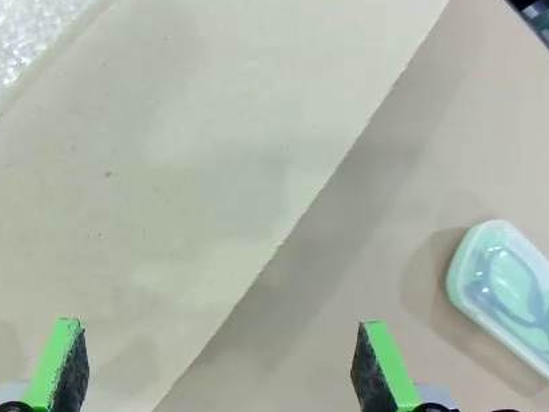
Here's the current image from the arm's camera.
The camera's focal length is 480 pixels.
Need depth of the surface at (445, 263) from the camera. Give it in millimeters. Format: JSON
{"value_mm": 291}

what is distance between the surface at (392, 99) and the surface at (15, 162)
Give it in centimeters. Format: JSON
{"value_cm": 22.2}

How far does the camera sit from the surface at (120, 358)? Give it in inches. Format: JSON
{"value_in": 7.3}

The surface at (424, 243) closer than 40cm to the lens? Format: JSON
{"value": true}

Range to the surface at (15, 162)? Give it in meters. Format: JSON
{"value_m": 0.142}

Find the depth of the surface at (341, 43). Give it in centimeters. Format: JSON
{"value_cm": 21.8}

